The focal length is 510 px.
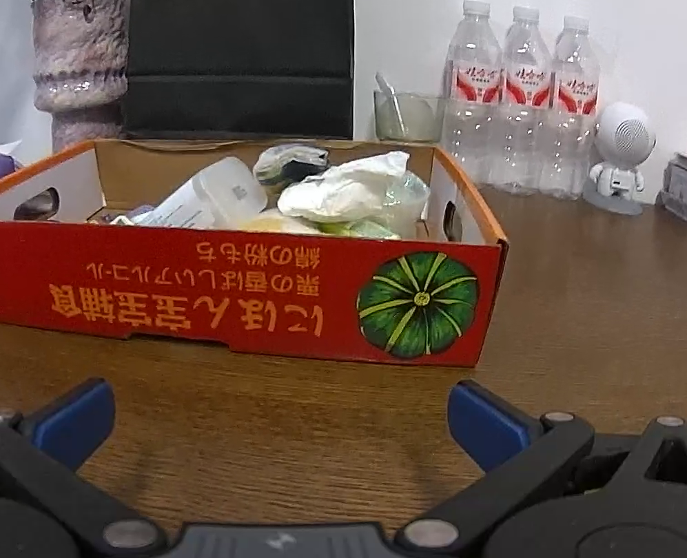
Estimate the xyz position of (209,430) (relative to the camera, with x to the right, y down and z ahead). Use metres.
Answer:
(-0.057, 0.067, 0.212)

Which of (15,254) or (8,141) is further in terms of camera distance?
(8,141)

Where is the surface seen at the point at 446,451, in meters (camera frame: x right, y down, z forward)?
(0.046, 0.074, 0.210)

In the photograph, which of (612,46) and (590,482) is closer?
(590,482)

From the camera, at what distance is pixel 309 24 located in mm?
480

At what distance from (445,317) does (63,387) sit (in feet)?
0.640

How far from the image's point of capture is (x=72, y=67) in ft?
1.649

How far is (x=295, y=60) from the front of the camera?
499 mm

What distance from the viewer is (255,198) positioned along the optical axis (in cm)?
31.8

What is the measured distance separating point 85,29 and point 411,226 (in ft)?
1.452

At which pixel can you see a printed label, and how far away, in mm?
(213, 197), 279 mm

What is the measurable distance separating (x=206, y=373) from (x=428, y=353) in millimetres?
114

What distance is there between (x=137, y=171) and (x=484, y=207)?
1.091 ft

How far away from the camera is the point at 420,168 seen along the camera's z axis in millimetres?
447

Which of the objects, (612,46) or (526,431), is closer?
(526,431)

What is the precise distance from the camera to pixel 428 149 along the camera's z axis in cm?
43.9

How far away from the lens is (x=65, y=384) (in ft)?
0.748

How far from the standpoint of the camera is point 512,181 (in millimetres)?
604
